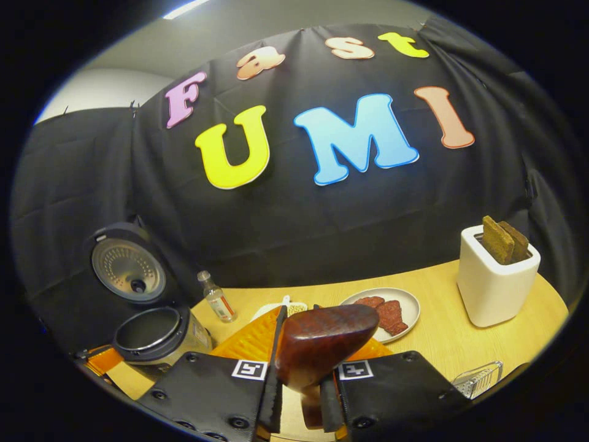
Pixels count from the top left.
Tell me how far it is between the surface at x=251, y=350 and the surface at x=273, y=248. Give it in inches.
Measured point to point, the surface at x=251, y=350 and the surface at x=273, y=248 are 24.6 inches apart.

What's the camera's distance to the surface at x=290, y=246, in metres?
Looking through the camera, the surface at x=290, y=246 is about 0.681 metres away.

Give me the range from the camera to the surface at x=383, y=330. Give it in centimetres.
Seen from the camera, the surface at x=383, y=330 lies at a depth of 32.4 centimetres.

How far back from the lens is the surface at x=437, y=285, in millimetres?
The camera sees the surface at x=437, y=285 at a depth of 401 millimetres.

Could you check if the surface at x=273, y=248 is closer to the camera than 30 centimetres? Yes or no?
no

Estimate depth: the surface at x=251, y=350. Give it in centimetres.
Seen from the camera, the surface at x=251, y=350 lies at a depth of 7.7 centimetres.

